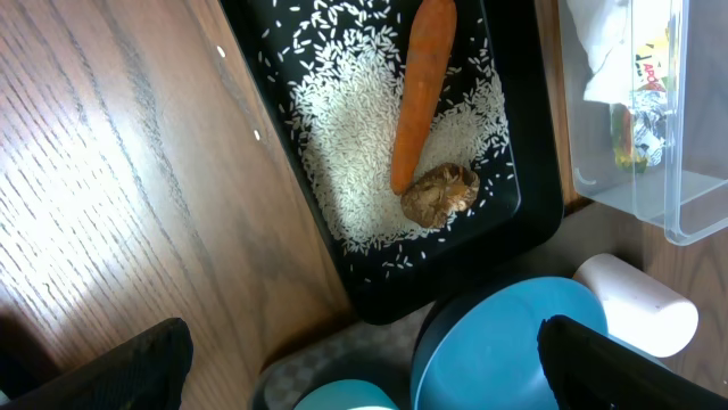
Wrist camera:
* **the carrot @ column 436, row 18 gripper-relative location:** 44 mm right, 76 mm up and 192 mm forward
* **the shallow black tray @ column 491, row 235 approach depth from the jaw tips:** 212 mm
* **measured fingertip distance to the light blue cup @ column 342, row 393:** 238 mm
* **sideways offset of the shallow black tray @ column 491, row 235 from fingertips:** 111 mm right
